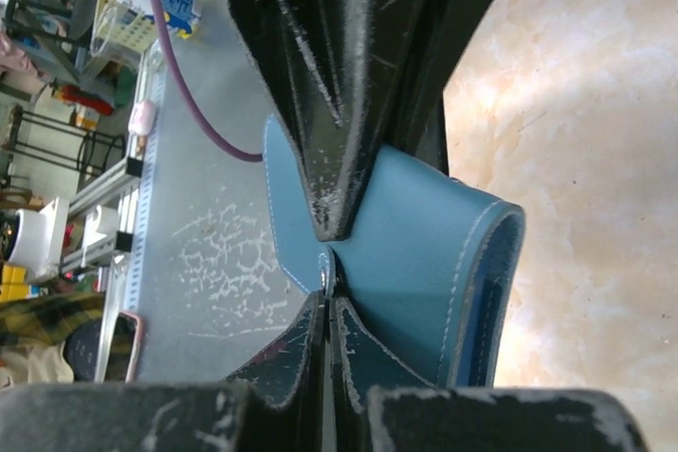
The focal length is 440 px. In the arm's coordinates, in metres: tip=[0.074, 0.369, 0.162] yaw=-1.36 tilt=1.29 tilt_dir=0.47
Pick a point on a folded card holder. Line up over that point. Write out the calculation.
Folded card holder: pixel (417, 248)
Going straight down, the gripper lands at: (501, 335)
Error right in the image ~ 0.050 m (as if seen from straight overhead; perspective puts the point's pixel left of the landing spot)
Error up in the image ~ 0.003 m
Image right, in the arm's axes = (cos(yaw), sin(yaw)) = (cos(-1.36), sin(-1.36)) = (0.209, -0.978)
Image up, in the arm's axes = (-sin(yaw), cos(yaw)) = (0.978, 0.209)
Move = error right * image right + error up * image up = 0.050 * (0.209, -0.978) + 0.003 * (0.978, 0.209) = (0.013, -0.048) m
Goal = tip + move = (0.074, 0.369) + (0.013, -0.048) = (0.087, 0.321) m
Length of the move = sqrt(0.013**2 + (-0.048)**2) = 0.050 m
Lined up before the move (within 0.02 m)? 0.050 >= 0.02, so no
